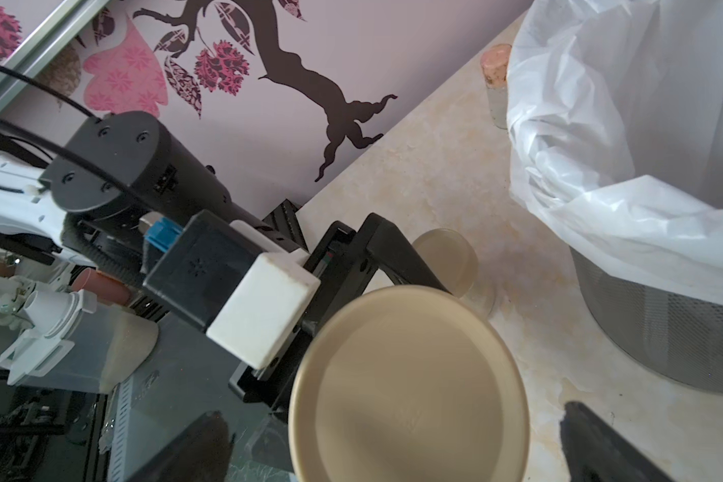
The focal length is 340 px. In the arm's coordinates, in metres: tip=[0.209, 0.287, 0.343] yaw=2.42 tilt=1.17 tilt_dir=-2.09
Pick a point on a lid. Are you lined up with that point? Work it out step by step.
Lid: pixel (410, 414)
Spot straight below the gripper: (428, 440)
Error right in the image ≈ -0.005 m
Error up in the image ≈ 0.007 m
Image right, in the arm's axes = (cos(yaw), sin(yaw)) = (cos(2.42), sin(2.42)) = (-0.751, 0.661)
Image up, in the arm's axes = (-sin(yaw), cos(yaw)) = (-0.661, -0.751)
Move = error right · image right + error up · image up = -0.005 · (-0.751, 0.661) + 0.007 · (-0.661, -0.751) = (-0.001, -0.009) m
Goal = tip + move = (0.209, 0.287) + (-0.001, -0.009) = (0.208, 0.278) m
Length of the move = √((-0.001)² + (-0.009)²) = 0.009 m
Lined up (within 0.02 m)? 0.009 < 0.02, so yes
